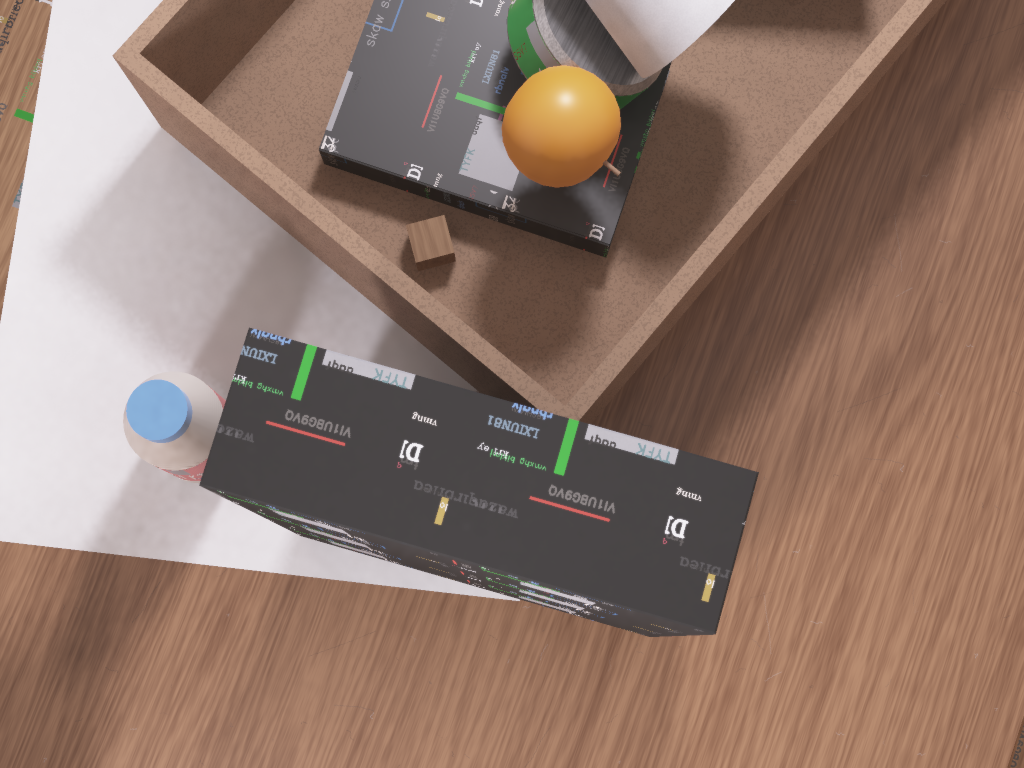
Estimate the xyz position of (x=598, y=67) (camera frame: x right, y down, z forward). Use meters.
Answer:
(0.045, -0.166, 0.883)

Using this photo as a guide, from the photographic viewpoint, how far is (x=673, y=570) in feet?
2.061

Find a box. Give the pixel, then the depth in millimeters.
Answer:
(479, 489), 633 millimeters

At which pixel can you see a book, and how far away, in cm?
[450,120], 94.0 cm

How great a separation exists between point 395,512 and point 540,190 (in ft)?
1.132

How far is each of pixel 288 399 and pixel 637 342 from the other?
0.244 metres

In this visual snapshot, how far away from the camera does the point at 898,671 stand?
926 millimetres

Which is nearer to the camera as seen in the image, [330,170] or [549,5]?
[549,5]

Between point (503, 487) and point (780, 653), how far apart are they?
1.144 ft

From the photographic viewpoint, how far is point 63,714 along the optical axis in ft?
3.028

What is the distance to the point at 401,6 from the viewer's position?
950 millimetres

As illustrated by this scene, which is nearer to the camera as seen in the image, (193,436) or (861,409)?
(193,436)

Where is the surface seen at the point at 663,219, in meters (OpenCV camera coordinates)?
(0.086, -0.094, 0.961)

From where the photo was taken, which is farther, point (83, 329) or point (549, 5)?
point (83, 329)

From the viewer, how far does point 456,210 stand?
37.88 inches

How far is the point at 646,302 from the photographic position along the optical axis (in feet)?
3.130

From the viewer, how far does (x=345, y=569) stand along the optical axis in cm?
93.4

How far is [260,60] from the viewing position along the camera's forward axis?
976 mm

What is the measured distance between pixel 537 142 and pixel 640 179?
0.459 feet
